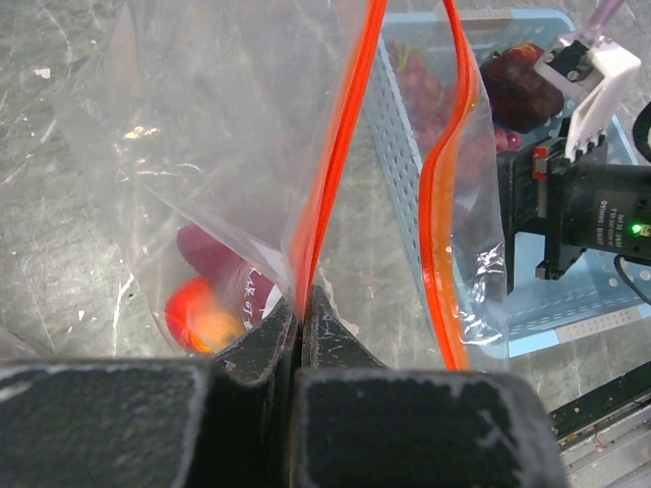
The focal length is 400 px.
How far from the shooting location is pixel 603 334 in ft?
1.27

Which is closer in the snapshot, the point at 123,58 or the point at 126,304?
the point at 126,304

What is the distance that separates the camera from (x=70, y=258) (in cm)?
31.2

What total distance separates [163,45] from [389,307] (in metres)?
0.33

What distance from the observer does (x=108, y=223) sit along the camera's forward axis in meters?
0.33

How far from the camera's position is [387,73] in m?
0.32

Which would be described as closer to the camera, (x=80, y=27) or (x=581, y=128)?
(x=581, y=128)

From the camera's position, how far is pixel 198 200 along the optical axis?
1.119 feet

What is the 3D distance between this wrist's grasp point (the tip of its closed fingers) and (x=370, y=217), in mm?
234

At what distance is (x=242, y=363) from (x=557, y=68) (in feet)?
0.85

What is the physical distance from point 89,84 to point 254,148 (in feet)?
0.52

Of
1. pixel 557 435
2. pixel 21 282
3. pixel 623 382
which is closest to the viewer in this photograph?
pixel 21 282

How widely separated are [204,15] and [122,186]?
19.6cm

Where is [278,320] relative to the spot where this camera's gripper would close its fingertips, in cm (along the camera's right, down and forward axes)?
(-1.4, 0.2, -3.9)

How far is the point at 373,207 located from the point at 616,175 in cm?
19.1

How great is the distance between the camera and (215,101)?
1.217ft

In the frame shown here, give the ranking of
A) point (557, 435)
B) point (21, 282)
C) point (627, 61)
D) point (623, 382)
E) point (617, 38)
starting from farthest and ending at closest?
point (617, 38), point (623, 382), point (557, 435), point (21, 282), point (627, 61)

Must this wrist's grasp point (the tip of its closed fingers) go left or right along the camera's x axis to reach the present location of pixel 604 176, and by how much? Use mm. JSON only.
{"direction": "right", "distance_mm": 170}

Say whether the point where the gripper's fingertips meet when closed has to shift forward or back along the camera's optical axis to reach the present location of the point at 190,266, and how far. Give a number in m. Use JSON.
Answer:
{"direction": "forward", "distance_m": 0.165}

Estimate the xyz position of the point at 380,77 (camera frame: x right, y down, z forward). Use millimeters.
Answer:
(48, -143, 335)

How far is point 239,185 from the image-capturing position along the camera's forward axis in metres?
0.35

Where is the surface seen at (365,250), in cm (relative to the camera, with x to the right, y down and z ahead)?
(3.8, 0.3, 36.4)

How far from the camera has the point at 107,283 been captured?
31.3 centimetres

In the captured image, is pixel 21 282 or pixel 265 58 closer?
pixel 21 282

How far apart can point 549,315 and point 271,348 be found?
343 millimetres

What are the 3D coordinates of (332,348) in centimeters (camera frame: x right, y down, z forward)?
(0.2, 2.4, 9.3)

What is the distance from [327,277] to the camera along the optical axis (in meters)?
0.35
